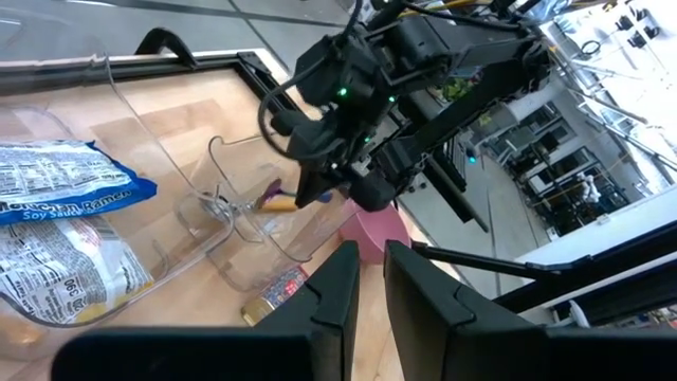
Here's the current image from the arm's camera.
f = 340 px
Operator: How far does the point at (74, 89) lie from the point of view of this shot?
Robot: 0.40 m
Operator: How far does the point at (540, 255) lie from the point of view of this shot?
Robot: 3.91 m
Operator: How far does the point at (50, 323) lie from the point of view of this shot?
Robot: 0.23 m
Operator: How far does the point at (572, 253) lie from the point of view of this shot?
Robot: 3.71 m
